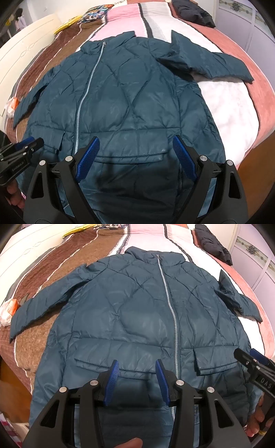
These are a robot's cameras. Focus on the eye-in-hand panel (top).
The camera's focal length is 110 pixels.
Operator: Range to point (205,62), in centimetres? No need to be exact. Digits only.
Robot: 22
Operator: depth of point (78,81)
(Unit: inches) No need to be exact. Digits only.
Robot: 10
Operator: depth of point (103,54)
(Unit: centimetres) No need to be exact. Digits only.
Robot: 32
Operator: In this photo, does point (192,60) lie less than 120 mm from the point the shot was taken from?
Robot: nope
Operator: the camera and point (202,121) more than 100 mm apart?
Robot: yep
